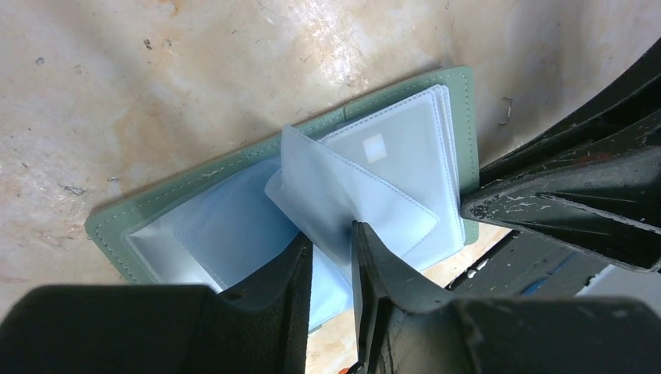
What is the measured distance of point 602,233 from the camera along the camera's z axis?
0.492 feet

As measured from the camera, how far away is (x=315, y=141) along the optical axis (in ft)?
0.432

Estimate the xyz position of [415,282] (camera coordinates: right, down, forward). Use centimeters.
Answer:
(2.1, 2.5, 8.9)

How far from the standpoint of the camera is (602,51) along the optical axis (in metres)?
0.186

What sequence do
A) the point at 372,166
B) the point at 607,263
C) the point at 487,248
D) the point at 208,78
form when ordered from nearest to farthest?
the point at 208,78 < the point at 372,166 < the point at 487,248 < the point at 607,263

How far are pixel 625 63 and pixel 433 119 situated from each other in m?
0.147

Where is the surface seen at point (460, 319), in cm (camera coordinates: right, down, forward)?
(1.5, 1.6, 4.1)

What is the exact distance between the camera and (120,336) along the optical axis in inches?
1.24

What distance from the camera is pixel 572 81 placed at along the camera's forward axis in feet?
0.611

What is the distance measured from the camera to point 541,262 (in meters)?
0.245

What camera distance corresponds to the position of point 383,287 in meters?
0.085

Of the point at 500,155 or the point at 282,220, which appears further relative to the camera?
the point at 500,155

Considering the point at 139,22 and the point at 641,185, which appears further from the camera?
the point at 641,185

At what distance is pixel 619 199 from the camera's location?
0.136 m

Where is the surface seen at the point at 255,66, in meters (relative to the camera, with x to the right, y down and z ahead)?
(-0.028, -0.042, 0.118)

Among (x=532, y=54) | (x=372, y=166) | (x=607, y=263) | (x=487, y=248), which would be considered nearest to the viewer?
(x=372, y=166)

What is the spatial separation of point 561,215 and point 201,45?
0.163 metres

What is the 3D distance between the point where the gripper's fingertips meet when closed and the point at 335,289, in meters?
0.035

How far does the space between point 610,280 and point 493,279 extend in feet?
0.515

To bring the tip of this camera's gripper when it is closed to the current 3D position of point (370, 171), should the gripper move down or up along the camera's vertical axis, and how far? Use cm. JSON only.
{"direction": "up", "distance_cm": 2.6}

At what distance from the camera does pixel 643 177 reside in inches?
4.94

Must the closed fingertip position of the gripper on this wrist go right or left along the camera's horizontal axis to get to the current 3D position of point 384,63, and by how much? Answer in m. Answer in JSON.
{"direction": "right", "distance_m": 0.020}

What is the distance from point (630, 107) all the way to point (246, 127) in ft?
0.495

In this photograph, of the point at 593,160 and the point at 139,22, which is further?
the point at 593,160

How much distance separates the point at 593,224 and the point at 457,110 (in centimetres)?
7.9

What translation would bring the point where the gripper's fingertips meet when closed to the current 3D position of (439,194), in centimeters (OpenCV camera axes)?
(5.0, -1.6, 1.2)

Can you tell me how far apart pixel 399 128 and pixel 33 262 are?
14.3 cm
